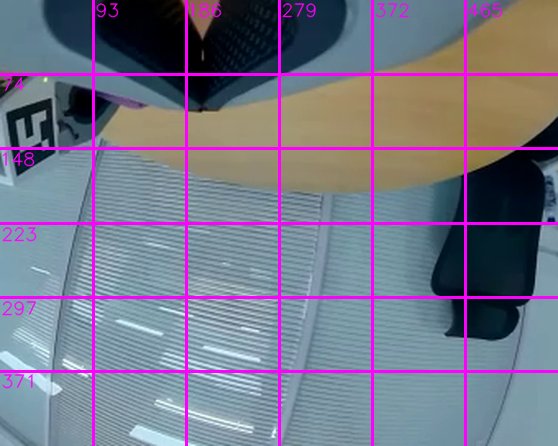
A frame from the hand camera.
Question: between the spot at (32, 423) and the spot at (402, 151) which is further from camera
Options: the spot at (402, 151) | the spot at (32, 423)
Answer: the spot at (32, 423)

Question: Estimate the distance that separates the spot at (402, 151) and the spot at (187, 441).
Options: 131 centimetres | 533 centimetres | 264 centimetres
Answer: 131 centimetres

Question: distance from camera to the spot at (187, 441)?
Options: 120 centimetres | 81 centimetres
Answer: 81 centimetres

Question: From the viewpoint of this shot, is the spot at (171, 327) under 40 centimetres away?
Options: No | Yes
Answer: No

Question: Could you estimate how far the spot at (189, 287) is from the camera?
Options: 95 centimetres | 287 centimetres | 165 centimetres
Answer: 95 centimetres

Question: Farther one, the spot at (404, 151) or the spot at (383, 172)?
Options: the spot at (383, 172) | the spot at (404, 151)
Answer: the spot at (383, 172)

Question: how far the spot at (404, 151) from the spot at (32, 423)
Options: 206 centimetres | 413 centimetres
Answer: 206 centimetres

